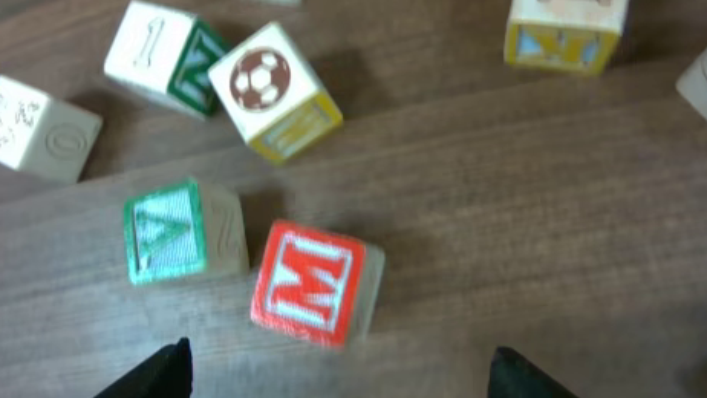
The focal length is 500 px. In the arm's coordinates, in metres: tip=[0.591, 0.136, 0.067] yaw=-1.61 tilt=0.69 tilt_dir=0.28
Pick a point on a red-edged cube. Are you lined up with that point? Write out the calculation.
Red-edged cube: pixel (322, 268)
Spot straight below the gripper: (394, 341)
Offset right in the image ≈ -0.016 m
Offset up in the image ≈ 0.022 m
Image right, in the arm's axes = (cos(yaw), sin(yaw)) = (cos(-1.61), sin(-1.61)) = (-0.039, -0.999)
Image up, in the arm's axes = (-sin(yaw), cos(yaw)) = (0.999, -0.039)
Move = offset right × image right + offset up × image up = -0.016 × (-0.039, -0.999) + 0.022 × (0.999, -0.039) = (0.023, 0.015) m
New position = tip + move = (0.591, 0.136) + (0.023, 0.015) = (0.614, 0.151) m
Length of the move = √(0.023² + 0.015²) = 0.027 m
Lined up (within 0.02 m)? 0.027 ≥ 0.02, so no
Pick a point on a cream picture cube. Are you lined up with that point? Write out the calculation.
Cream picture cube: pixel (35, 133)
Spot straight below the gripper: (394, 341)
Offset right in the image ≈ -0.130 m
Offset up in the image ≈ 0.073 m
Image right, in the arm's axes = (cos(yaw), sin(yaw)) = (cos(-1.61), sin(-1.61)) = (-0.039, -0.999)
Image up, in the arm's axes = (-sin(yaw), cos(yaw)) = (0.999, -0.039)
Move = offset right × image right + offset up × image up = -0.130 × (-0.039, -0.999) + 0.073 × (0.999, -0.039) = (0.078, 0.127) m
New position = tip + move = (0.591, 0.136) + (0.078, 0.127) = (0.669, 0.263) m
Length of the move = √(0.078² + 0.127²) = 0.149 m
Lined up (within 0.02 m)? 0.149 ≥ 0.02, so no
